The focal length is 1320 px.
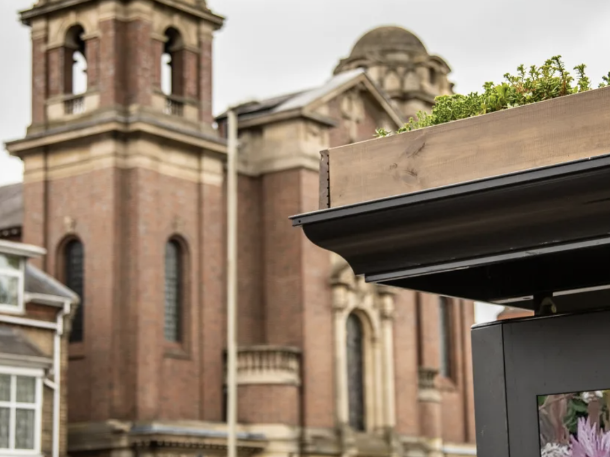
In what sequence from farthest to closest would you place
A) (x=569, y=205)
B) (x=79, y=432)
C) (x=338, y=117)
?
(x=338, y=117) > (x=79, y=432) > (x=569, y=205)

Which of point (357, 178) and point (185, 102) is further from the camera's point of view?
point (185, 102)

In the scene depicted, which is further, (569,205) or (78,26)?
(78,26)

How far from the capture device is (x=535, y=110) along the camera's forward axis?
3232mm

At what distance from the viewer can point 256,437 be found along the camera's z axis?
37.1 metres

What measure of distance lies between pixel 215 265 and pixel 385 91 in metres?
14.4

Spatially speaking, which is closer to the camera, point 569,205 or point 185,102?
point 569,205

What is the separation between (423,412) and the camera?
44.0 meters

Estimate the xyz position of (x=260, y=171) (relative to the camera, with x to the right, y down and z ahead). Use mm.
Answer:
(-1364, -1763, 40927)

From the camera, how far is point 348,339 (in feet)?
136

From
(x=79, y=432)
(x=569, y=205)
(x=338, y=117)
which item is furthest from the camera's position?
(x=338, y=117)

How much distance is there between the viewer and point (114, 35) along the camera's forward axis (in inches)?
1468

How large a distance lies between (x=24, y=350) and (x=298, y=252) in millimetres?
10275

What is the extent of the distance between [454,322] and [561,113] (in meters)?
45.4

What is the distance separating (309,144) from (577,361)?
37.1 meters

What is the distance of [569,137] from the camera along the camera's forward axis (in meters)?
3.16

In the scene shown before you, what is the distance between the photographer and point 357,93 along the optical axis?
43720 mm

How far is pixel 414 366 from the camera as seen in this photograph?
43.5 meters

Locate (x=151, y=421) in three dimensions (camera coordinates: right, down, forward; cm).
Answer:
(-404, 506, 3511)

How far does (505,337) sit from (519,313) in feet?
17.6

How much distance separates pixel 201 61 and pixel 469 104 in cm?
3627

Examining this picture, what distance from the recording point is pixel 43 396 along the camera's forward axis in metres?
32.8

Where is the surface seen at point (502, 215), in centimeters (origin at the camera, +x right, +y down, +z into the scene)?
(49, -3, 323)
